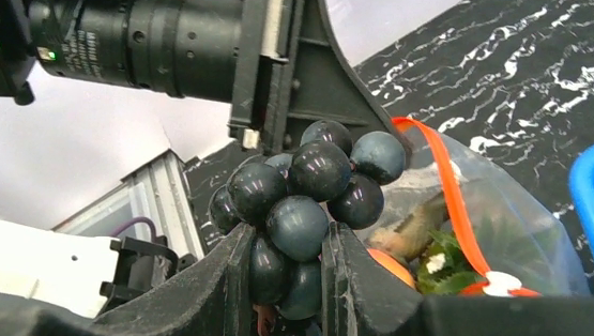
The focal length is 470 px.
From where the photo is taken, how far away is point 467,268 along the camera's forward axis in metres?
0.343

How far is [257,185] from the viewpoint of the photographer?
135 millimetres

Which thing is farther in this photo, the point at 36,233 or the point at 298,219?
the point at 36,233

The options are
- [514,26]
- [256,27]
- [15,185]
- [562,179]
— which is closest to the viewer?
[256,27]

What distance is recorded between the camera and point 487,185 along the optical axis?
271 millimetres

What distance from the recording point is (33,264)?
0.404 meters

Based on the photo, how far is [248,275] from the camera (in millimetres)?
125

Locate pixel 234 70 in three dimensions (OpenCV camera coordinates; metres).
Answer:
(-0.031, -0.049, 0.233)

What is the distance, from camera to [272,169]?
140mm

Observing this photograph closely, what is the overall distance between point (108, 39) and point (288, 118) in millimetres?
96

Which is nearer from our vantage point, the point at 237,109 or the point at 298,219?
the point at 298,219

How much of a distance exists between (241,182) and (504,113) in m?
0.513

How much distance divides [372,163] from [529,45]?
57.8cm

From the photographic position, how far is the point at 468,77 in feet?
2.051

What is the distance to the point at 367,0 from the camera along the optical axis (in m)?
0.714

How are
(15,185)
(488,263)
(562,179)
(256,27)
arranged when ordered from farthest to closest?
1. (15,185)
2. (562,179)
3. (488,263)
4. (256,27)

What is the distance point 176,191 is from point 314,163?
2.016 ft

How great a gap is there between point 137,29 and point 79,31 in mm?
28

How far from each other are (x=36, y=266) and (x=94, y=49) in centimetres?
25.6

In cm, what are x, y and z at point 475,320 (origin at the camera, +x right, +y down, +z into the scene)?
(1.3, 1.1, 3.3)

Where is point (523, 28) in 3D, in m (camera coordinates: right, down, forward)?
(0.320, -0.197, 0.643)

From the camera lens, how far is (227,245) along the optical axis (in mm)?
118

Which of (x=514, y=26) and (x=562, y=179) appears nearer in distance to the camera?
(x=562, y=179)
